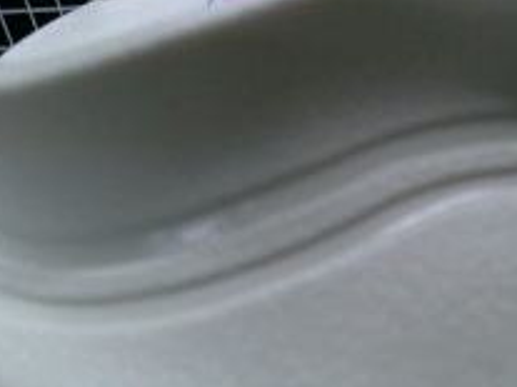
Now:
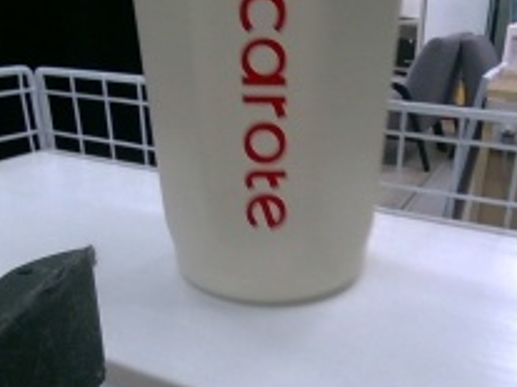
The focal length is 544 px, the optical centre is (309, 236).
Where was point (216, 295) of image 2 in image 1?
out of view
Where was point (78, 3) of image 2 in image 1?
out of view
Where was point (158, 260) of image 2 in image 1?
out of view
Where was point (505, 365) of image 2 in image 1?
out of view
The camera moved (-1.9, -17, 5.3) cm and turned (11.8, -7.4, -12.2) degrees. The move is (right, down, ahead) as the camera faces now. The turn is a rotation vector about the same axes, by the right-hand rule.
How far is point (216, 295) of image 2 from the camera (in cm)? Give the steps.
In image 1: out of view, so can't triangulate
Depth ≈ 18.3 cm
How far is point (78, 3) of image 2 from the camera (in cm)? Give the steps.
In image 1: out of view, so can't triangulate
Depth ≈ 119.6 cm
